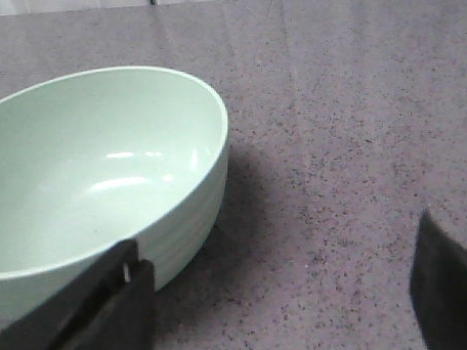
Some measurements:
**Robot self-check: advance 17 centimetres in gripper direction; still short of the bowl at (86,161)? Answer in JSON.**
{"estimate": true}

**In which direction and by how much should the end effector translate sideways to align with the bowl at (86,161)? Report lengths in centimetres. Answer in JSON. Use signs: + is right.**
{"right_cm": -15.1}

